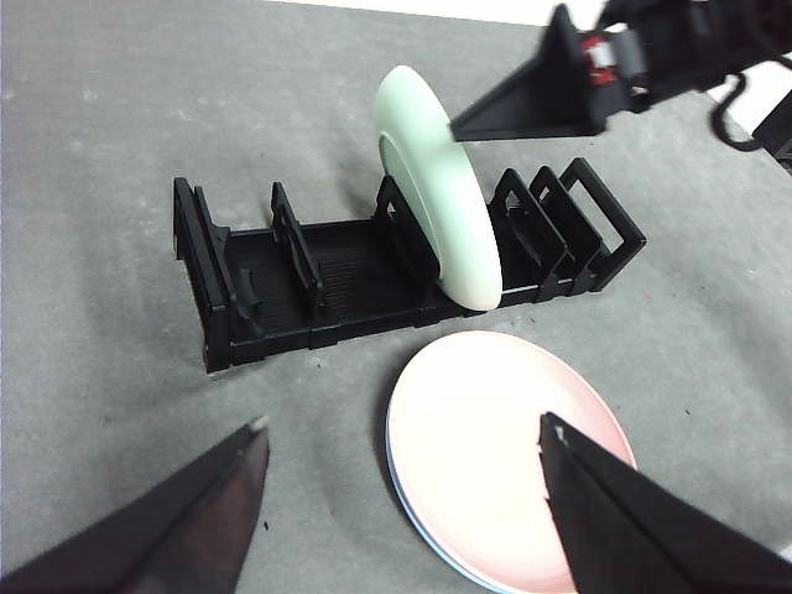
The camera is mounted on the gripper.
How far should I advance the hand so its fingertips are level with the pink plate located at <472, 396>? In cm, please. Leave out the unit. 30
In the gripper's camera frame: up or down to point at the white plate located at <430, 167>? up
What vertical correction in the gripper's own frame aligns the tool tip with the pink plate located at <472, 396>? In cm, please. down by 17
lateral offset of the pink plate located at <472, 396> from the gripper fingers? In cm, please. right by 5
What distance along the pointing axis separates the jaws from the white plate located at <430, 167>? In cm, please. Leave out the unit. 26
